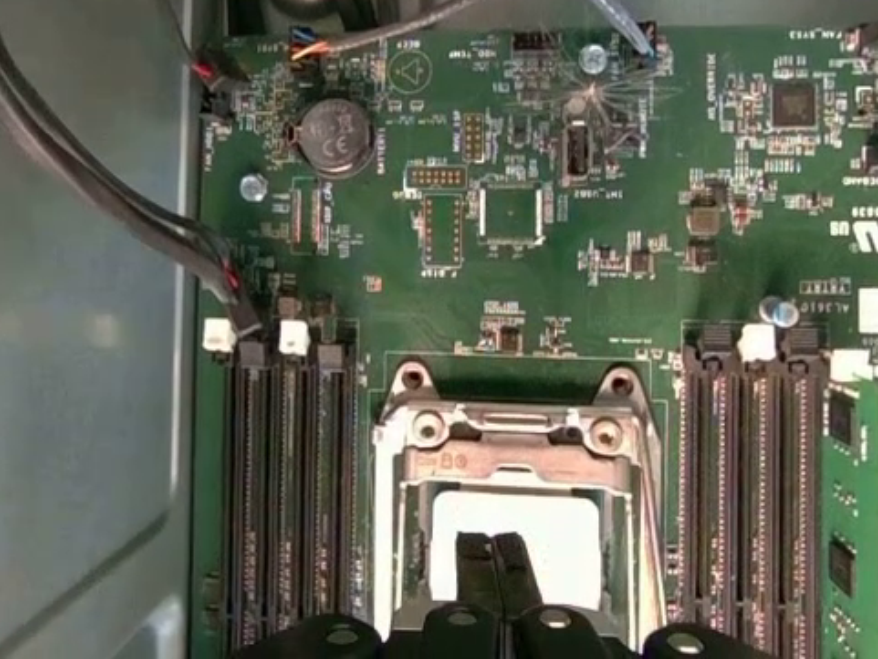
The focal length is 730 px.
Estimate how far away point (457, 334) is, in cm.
19.0
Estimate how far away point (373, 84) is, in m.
0.191
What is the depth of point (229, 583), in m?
0.199
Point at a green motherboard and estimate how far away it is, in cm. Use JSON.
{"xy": [519, 212], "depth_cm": 18.8}
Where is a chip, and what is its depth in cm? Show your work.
Location: (794, 97)
Edges: (794, 81), (794, 126)
Size in the image = 126 - 81 = 45 px
Physical size ≈ 1.2 cm
Depth = focal length · physical size / size in the image = 730 · 1.2 / 45 = 19.5 cm
